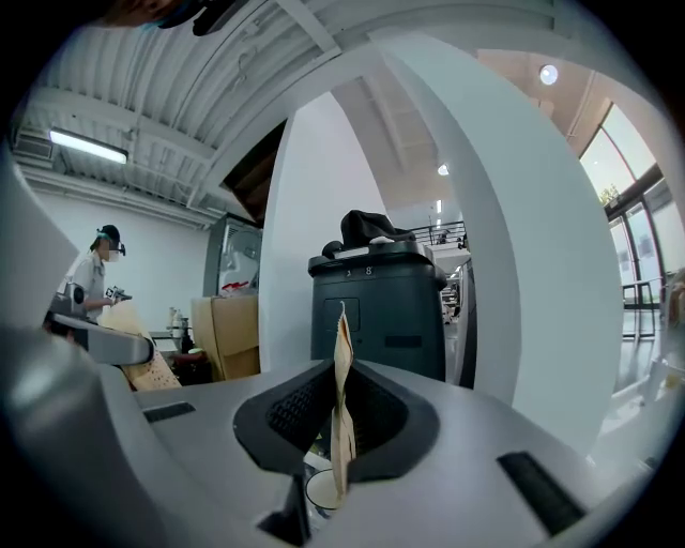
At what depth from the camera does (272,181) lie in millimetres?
814

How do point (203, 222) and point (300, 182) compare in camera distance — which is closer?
point (300, 182)

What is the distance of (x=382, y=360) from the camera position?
1.636 ft

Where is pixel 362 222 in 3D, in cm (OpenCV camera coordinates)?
(8.0, -24.1, 65.2)

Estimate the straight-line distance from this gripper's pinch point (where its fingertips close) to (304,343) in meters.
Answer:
0.797

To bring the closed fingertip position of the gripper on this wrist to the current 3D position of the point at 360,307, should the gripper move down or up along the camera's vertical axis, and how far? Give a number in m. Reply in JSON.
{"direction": "down", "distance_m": 0.046}

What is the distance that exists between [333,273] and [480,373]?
21.91 inches

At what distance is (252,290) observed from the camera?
1076 mm

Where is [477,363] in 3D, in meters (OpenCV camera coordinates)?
(0.323, 0.201, 0.295)

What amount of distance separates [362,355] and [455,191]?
22.97 inches

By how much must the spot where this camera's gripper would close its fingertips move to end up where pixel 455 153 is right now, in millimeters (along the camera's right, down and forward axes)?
(247, -323, 146)

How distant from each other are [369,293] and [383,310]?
0.247 ft

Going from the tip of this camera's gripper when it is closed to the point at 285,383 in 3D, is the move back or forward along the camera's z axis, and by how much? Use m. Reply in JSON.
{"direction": "back", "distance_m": 0.040}

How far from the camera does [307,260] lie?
921mm

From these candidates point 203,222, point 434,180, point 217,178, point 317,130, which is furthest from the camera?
point 434,180

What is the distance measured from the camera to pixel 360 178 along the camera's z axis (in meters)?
1.930

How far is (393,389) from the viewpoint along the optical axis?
63mm

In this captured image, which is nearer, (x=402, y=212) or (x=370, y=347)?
(x=370, y=347)

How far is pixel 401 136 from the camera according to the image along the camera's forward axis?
349.4 cm

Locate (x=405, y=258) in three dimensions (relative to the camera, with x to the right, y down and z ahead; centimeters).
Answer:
(20.5, -7.0, 51.5)

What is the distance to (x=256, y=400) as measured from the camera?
1.99 inches

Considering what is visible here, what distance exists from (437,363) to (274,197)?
103.7 centimetres

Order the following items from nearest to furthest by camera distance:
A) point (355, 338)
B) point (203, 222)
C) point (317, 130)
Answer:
point (355, 338) → point (317, 130) → point (203, 222)

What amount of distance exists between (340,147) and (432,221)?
17.325 ft

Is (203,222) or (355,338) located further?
(203,222)

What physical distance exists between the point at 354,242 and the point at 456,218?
6.354 metres

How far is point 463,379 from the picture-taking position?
0.634 meters
